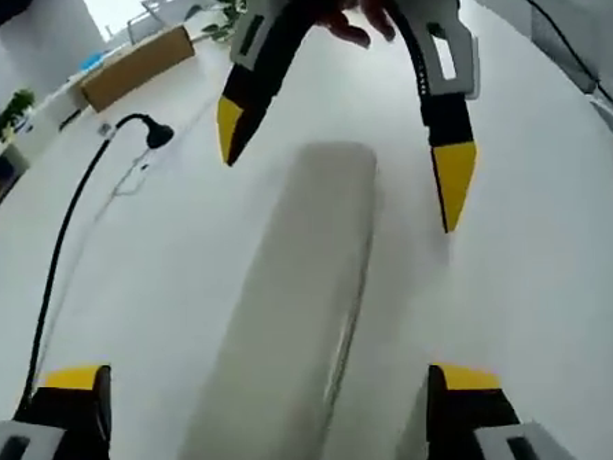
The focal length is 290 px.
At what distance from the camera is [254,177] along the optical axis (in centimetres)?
23.6

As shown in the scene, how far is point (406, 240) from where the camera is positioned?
172 millimetres

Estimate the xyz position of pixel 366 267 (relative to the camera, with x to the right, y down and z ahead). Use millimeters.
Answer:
(35, 21, 165)

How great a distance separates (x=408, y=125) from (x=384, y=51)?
0.223 metres

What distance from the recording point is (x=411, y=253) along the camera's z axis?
0.166 meters

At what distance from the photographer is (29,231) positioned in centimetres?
28.8

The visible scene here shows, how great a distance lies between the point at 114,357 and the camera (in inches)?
6.08

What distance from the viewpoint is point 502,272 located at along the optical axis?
0.146 metres

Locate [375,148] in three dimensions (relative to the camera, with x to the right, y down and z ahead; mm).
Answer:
(59, -67, 232)

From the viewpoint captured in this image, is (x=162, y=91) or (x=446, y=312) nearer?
(x=446, y=312)

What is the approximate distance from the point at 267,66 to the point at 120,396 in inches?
8.77

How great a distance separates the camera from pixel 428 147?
0.223 meters

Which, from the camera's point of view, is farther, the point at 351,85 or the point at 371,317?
the point at 351,85

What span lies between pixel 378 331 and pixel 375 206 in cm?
8.5

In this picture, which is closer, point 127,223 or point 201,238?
point 201,238

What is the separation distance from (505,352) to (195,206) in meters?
0.243

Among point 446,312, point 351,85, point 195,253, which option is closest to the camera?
point 446,312

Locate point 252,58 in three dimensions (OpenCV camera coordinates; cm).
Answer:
(-2.8, -9.7, 14.1)

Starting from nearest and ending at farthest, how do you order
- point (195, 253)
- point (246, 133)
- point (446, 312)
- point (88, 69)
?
point (446, 312)
point (246, 133)
point (195, 253)
point (88, 69)

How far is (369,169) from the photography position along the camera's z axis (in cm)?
19.4

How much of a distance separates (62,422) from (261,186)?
0.676 feet

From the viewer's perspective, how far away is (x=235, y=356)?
13.1 cm

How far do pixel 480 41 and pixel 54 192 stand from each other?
79.8 centimetres
